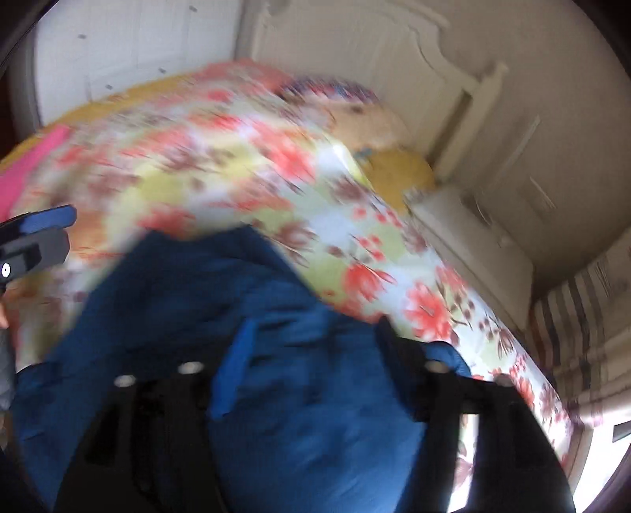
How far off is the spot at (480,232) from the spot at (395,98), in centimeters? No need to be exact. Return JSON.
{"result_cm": 64}

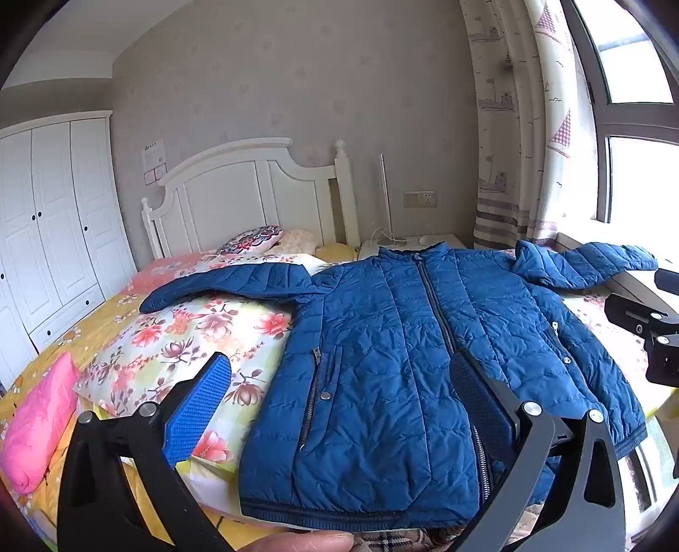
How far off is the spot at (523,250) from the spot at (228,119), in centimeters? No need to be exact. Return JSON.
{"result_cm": 157}

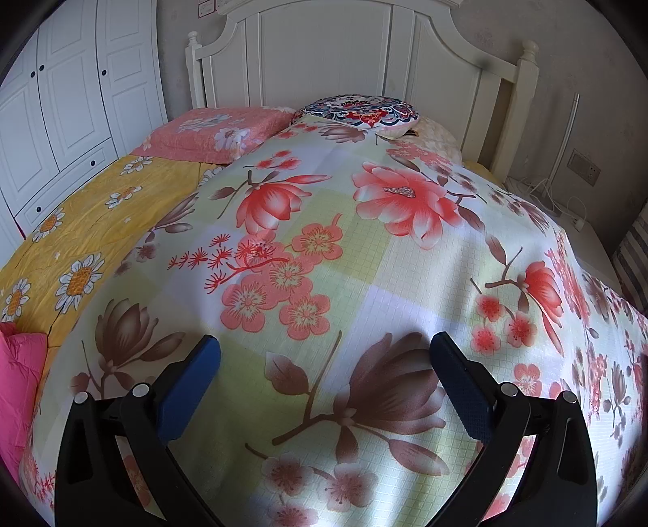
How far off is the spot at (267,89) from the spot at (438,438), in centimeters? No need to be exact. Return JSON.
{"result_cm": 119}

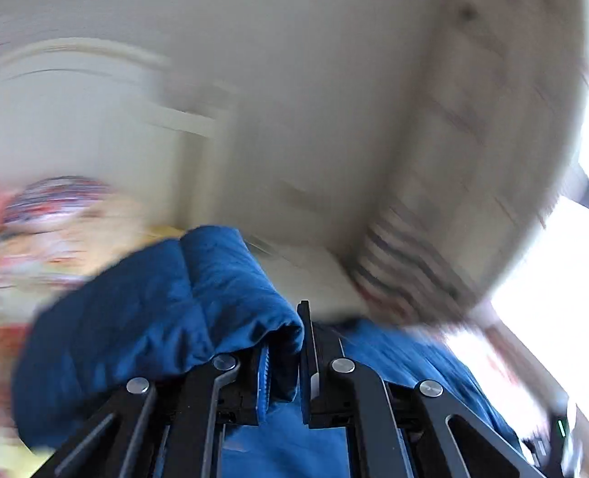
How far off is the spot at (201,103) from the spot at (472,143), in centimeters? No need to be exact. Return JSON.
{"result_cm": 91}

